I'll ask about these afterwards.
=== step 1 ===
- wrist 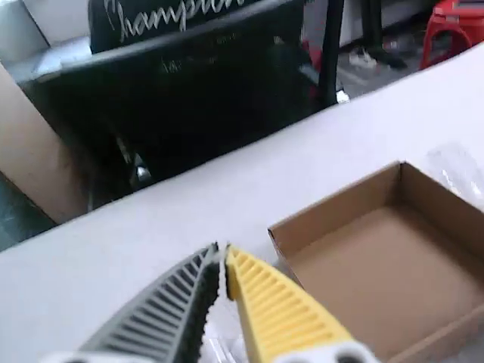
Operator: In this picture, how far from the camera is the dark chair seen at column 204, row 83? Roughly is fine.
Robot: The dark chair seen at column 204, row 83 sits about 593 millimetres away.
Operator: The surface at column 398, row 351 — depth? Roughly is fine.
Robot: Maybe 272 millimetres.
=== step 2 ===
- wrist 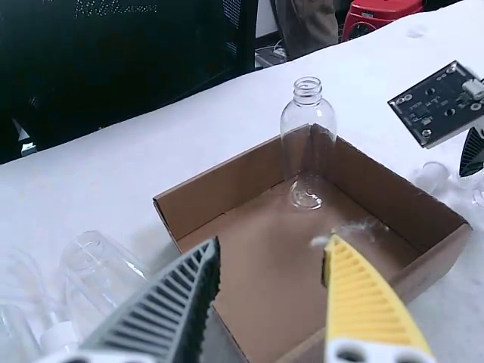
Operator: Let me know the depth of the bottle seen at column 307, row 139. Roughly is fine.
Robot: 263 millimetres, roughly.
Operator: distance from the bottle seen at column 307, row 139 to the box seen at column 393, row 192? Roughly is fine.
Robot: About 76 millimetres.
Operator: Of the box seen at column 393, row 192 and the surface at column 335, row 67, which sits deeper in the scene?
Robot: The surface at column 335, row 67 is more distant.
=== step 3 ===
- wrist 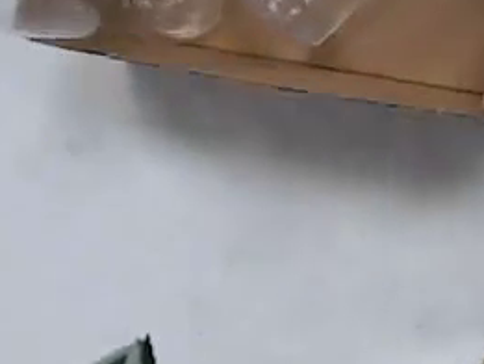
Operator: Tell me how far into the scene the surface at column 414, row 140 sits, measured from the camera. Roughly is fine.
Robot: It's roughly 261 millimetres from the lens.
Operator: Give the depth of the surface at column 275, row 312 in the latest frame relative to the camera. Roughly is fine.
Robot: I'd say 288 millimetres.
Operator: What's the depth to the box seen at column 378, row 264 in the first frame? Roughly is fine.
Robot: The box seen at column 378, row 264 in the first frame sits about 329 millimetres away.
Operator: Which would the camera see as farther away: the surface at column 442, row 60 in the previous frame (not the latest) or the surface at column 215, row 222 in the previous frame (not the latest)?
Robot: The surface at column 442, row 60 in the previous frame (not the latest) is the more distant one.
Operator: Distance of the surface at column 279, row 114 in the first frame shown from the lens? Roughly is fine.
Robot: The camera is 711 millimetres from the surface at column 279, row 114 in the first frame shown.
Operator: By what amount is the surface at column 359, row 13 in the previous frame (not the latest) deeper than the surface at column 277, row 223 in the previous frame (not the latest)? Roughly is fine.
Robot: About 1249 millimetres further away.
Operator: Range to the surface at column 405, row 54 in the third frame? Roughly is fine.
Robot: The camera is 261 millimetres from the surface at column 405, row 54 in the third frame.
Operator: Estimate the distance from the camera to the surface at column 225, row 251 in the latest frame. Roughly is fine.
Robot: Around 298 millimetres.
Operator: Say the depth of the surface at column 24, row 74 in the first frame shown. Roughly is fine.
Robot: Close to 1457 millimetres.
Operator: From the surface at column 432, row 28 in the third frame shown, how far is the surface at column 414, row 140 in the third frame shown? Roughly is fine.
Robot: 33 millimetres
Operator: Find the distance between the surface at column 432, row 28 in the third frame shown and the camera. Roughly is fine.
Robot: 256 millimetres or so.
